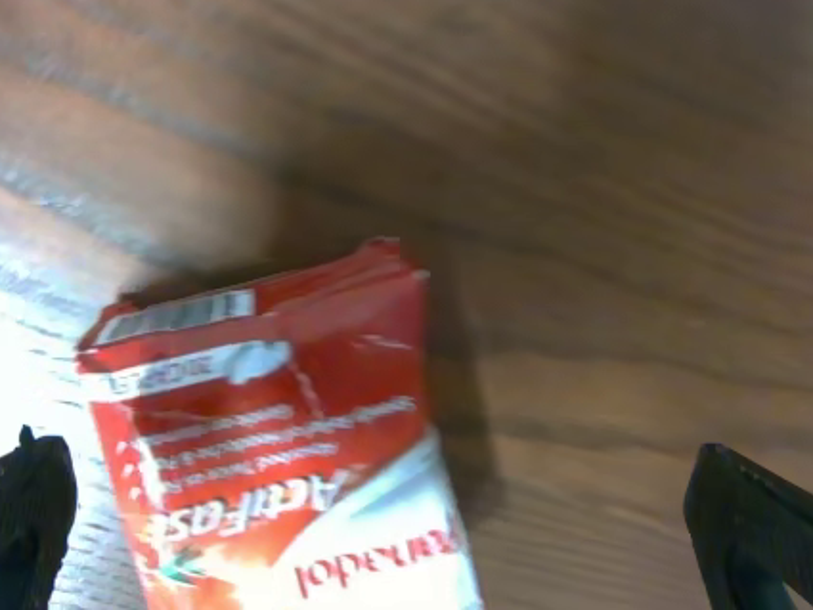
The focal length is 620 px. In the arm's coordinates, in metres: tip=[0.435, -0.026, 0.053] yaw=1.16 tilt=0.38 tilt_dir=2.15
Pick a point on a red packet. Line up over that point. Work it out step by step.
Red packet: pixel (289, 438)
Where the gripper would land: (349, 426)
Error right in the picture ≈ -0.012 m
Error up in the picture ≈ -0.002 m
Picture right, in the arm's axes = (cos(yaw), sin(yaw)) = (cos(1.16), sin(1.16)) = (0.399, 0.917)
Picture up, in the arm's axes = (-sin(yaw), cos(yaw)) = (-0.917, 0.399)
Move = error right * picture right + error up * picture up = -0.012 * (0.399, 0.917) + (-0.002) * (-0.917, 0.399) = (-0.003, -0.012) m
New position = tip + move = (0.435, -0.026) + (-0.003, -0.012) = (0.432, -0.038) m
Length of the move = sqrt((-0.003)^2 + (-0.012)^2) = 0.012 m
Lined up already (within 0.02 m)? 0.012 < 0.02, so yes
